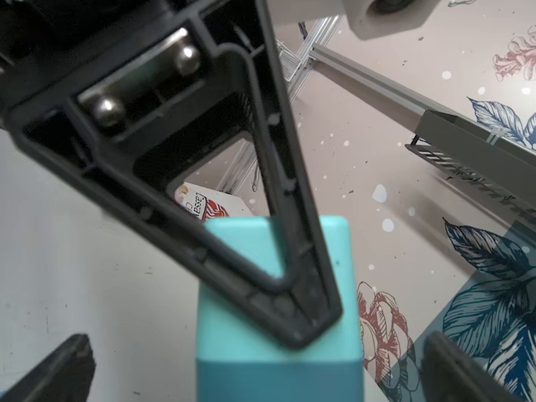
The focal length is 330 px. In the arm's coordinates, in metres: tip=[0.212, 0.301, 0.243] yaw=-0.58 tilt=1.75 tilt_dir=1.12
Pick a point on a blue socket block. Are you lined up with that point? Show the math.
Blue socket block: at (260, 382)
Where the gripper would land if lowered straight down: (253, 348)
Gap right in the picture ~ -0.001 m
Gap up in the picture ~ -0.015 m
Picture right, in the arm's axes = (cos(yaw), sin(yaw)) = (cos(-0.58), sin(-0.58)) = (0.836, -0.548)
Picture up, in the arm's axes = (-sin(yaw), cos(yaw)) = (0.548, 0.836)
Move = gap right * picture right + gap up * picture up = -0.001 * (0.836, -0.548) + (-0.015) * (0.548, 0.836) = (-0.009, -0.012) m
New position = tip + move = (0.212, 0.301) + (-0.009, -0.012) = (0.203, 0.289) m
Length of the move = sqrt((-0.009)**2 + (-0.012)**2) = 0.015 m
Lined up (within 0.02 m)? 0.015 < 0.02, so yes
